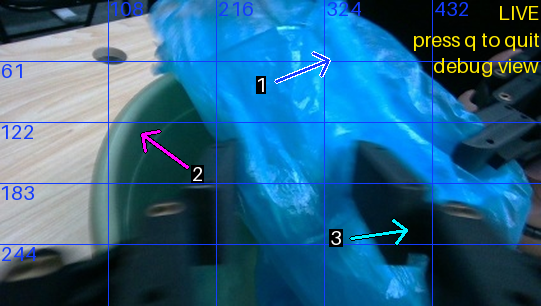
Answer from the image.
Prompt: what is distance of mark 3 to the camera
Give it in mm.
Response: Maybe 74 mm.

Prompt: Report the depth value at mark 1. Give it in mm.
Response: About 138 mm from the camera.

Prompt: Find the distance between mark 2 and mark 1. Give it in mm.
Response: Somewhere around 104 mm.

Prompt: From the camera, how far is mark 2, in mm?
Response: Maybe 147 mm.

